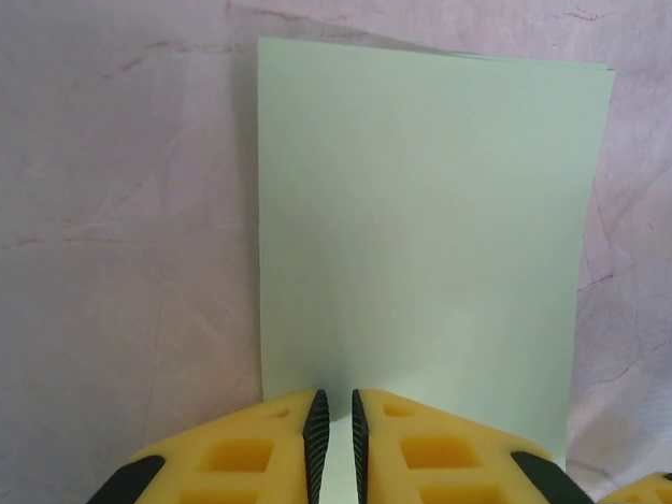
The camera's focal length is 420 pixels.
Tell me which of the spot at pixel (609, 285) and the paper near (424, 229) sits nearer to the lens. Answer in a sentence. The paper near (424, 229) is closer to the camera.
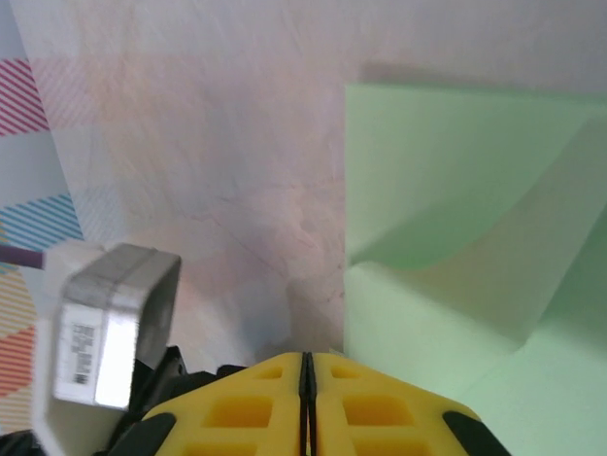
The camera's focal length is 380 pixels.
Tell me which of the small grey labelled block near (112, 324) and the spot at pixel (454, 408) sits nearer to the lens. Answer in a sentence. The spot at pixel (454, 408) is closer to the camera.
